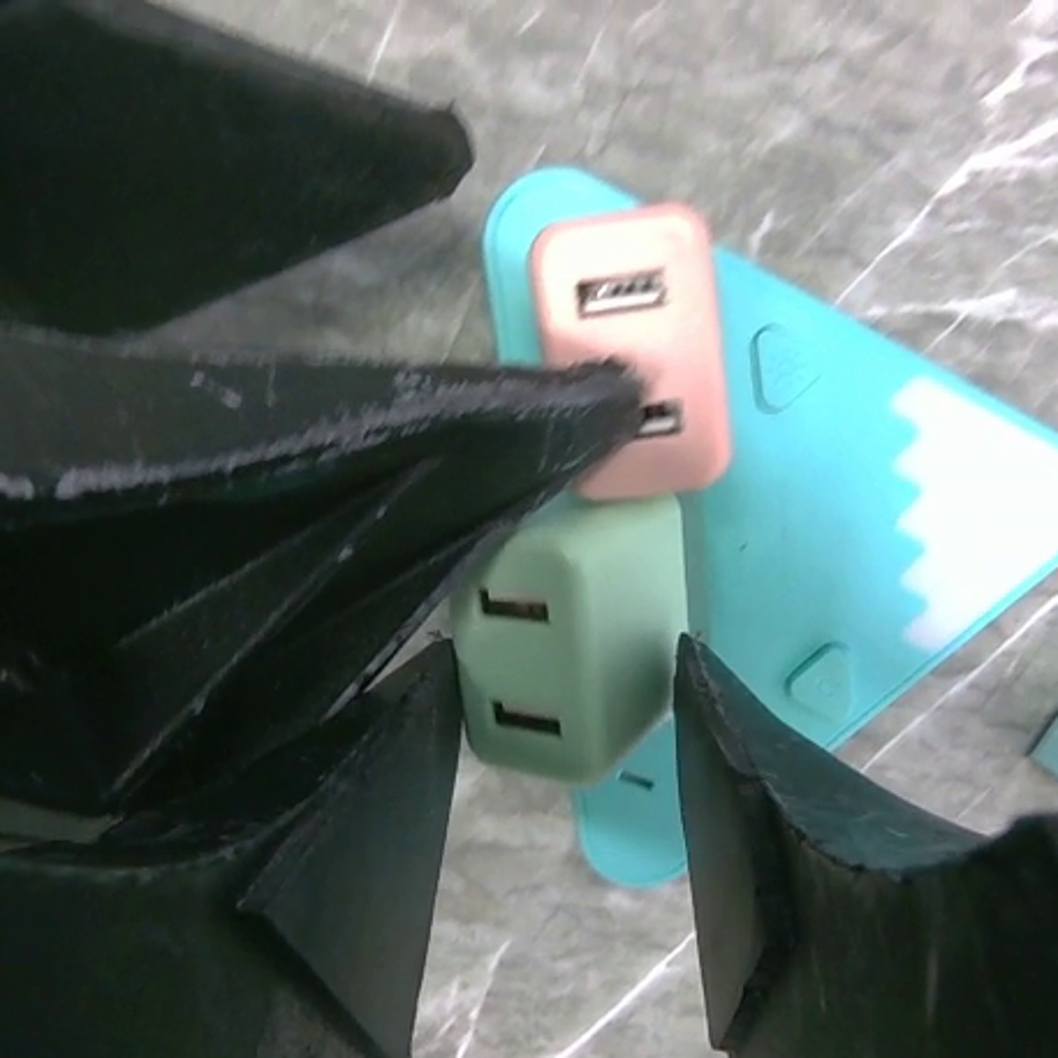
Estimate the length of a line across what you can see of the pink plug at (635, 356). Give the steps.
Actual size ≈ 4.0 cm
Endpoints: (613, 213), (657, 494)
Size in pixels = sqrt((657 - 613)^2 + (494 - 213)^2) = 284 px
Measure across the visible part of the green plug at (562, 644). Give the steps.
Actual size ≈ 3.5 cm
Endpoints: (458, 649), (675, 640)
Size in pixels = sqrt((675 - 458)^2 + (649 - 640)^2) = 217 px
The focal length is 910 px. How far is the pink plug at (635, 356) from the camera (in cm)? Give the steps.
Distance from the camera = focal length * actual size / size in pixels = 910 * 4.0 / 284 = 12.8 cm
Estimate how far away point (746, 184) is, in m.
0.20
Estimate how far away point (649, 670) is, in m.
0.14
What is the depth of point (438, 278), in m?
0.19
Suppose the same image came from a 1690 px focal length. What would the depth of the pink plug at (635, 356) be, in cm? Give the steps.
Distance from the camera = focal length * actual size / size in pixels = 1690 * 4.0 / 284 = 23.8 cm
